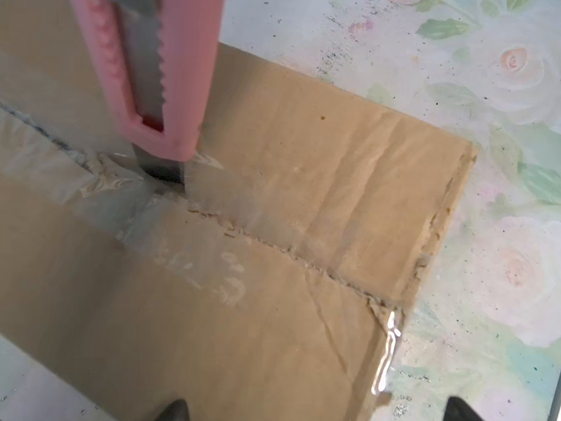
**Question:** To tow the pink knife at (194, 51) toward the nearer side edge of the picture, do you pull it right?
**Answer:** no

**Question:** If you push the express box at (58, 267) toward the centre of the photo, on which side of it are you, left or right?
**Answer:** left

